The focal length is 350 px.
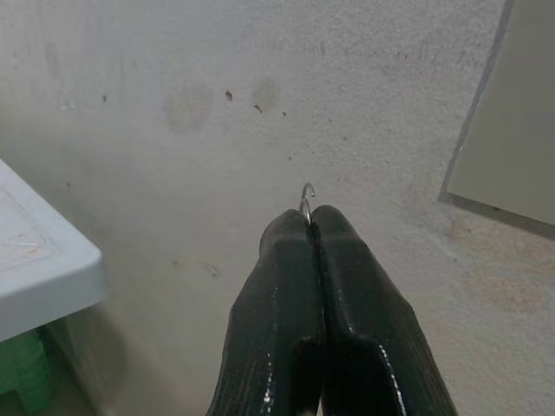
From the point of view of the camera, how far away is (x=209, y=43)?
33.1cm

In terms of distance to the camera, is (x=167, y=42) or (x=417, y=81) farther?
(x=167, y=42)

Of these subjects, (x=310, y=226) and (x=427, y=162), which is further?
(x=427, y=162)

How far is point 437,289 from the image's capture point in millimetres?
235

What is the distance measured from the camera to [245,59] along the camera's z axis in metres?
0.305

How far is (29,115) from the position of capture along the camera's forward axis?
2.667ft

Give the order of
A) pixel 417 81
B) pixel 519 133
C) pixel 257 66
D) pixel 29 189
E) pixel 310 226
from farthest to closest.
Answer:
1. pixel 29 189
2. pixel 257 66
3. pixel 417 81
4. pixel 519 133
5. pixel 310 226

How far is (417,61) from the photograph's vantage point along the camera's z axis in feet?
0.684

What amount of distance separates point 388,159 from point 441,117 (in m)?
0.043

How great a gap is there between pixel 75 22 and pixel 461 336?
611 mm

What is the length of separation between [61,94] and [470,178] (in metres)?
0.679

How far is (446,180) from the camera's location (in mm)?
214

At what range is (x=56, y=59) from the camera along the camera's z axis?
596 mm

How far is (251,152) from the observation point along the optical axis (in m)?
0.327

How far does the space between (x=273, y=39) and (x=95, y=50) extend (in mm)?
338

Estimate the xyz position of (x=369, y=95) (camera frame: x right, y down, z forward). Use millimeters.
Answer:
(62, -72, 234)

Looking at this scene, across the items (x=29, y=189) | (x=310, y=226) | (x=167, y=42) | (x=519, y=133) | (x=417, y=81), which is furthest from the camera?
(x=29, y=189)

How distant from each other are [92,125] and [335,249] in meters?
0.597

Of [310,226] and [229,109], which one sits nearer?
[310,226]

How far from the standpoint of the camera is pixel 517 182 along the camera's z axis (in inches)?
7.39

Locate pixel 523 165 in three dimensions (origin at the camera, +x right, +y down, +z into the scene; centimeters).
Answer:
(12.9, -2.0, 18.4)

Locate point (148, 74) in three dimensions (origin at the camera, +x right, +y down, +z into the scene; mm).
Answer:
(-151, -152, 415)

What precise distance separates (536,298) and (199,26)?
340 mm
